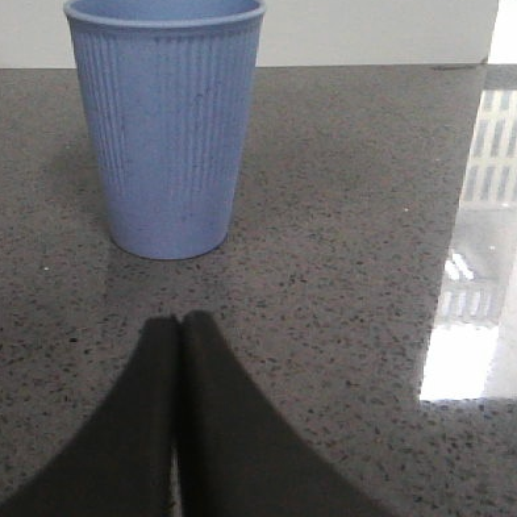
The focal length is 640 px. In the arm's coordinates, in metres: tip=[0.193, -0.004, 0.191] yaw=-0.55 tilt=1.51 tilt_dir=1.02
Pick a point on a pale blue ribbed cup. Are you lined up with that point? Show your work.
Pale blue ribbed cup: at (165, 55)
Going straight down, the gripper lands: below the image
Gap right in the image ~ -0.004 m
Gap up in the image ~ 0.136 m
Image right, in the arm's axes = (cos(yaw), sin(yaw)) = (cos(-0.55), sin(-0.55)) = (0.853, -0.523)
Image up, in the arm's axes = (-sin(yaw), cos(yaw)) = (0.523, 0.853)
Move = gap right * image right + gap up * image up = -0.004 * (0.853, -0.523) + 0.136 * (0.523, 0.853) = (0.068, 0.118) m
New position = tip + move = (0.193, -0.004) + (0.068, 0.118) = (0.261, 0.114) m
Length of the move = sqrt(0.068**2 + 0.118**2) = 0.136 m
Lined up (within 0.02 m)? 0.136 >= 0.02, so no
